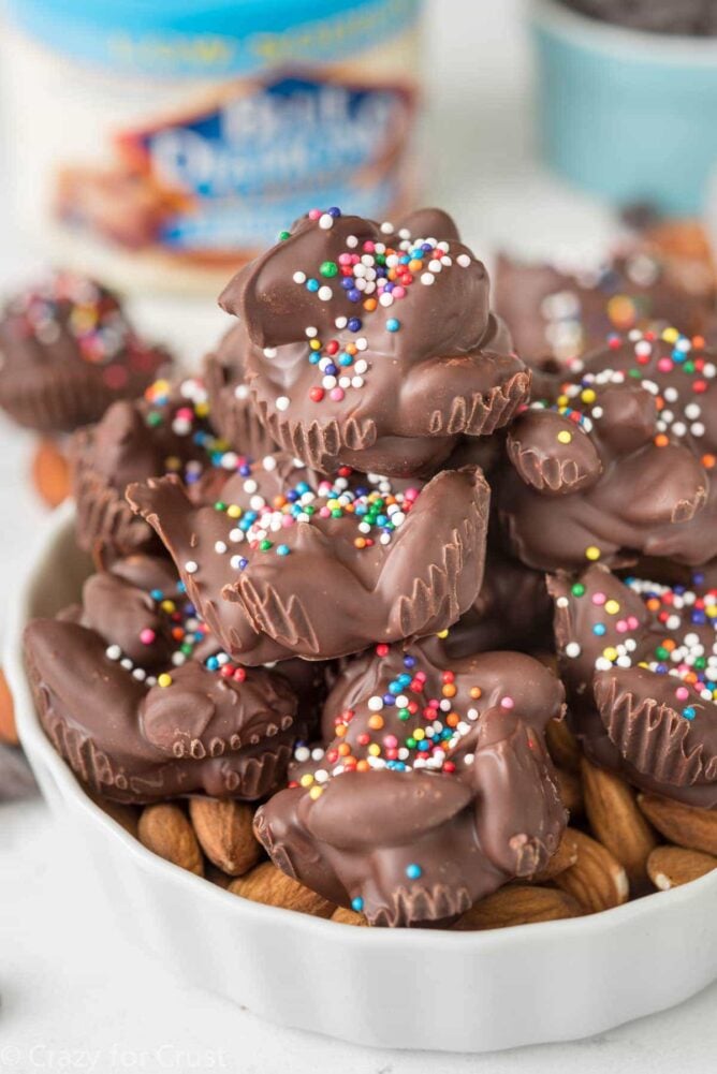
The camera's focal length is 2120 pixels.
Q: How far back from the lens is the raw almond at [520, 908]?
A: around 31.2 cm
